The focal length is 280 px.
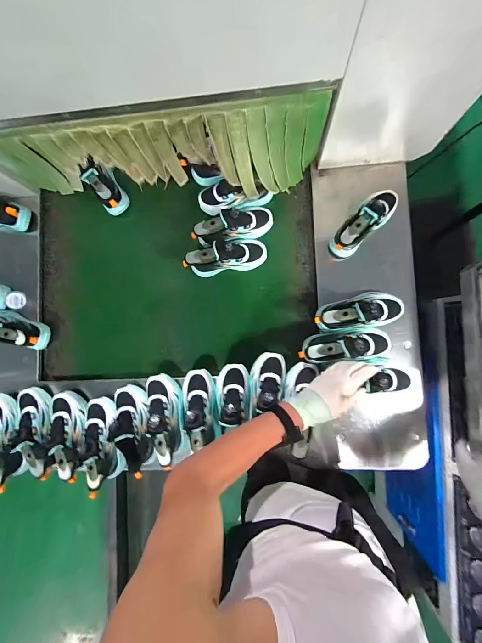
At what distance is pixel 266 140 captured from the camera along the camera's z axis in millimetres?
614

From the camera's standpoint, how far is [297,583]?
28.4cm

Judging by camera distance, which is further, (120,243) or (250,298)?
(120,243)

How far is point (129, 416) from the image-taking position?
26.16 inches

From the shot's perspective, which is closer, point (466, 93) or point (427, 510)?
point (466, 93)

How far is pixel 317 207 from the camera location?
744 mm

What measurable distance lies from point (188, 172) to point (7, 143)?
0.41 meters

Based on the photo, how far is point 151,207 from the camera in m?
0.98

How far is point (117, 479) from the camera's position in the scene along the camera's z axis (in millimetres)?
1180

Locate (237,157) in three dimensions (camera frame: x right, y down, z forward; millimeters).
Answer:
(-9, -372, 636)

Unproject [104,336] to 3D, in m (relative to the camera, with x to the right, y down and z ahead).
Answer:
(-0.443, 0.050, 0.909)

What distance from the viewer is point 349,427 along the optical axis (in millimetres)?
683

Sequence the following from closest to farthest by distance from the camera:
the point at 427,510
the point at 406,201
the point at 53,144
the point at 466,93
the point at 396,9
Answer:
the point at 396,9, the point at 466,93, the point at 53,144, the point at 406,201, the point at 427,510

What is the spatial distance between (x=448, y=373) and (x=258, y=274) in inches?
22.80

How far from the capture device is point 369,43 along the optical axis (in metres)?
0.44

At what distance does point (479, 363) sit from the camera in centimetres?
56.3

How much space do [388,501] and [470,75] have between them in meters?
1.29

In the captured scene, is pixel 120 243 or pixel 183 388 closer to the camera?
pixel 183 388

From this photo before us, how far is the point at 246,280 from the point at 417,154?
53.5 cm

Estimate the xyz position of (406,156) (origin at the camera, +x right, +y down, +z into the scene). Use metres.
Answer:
(0.422, -0.420, 0.713)

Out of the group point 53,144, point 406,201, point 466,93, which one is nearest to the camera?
point 466,93

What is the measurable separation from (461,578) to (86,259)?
1.36 meters

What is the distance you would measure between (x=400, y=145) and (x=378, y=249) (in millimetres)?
260
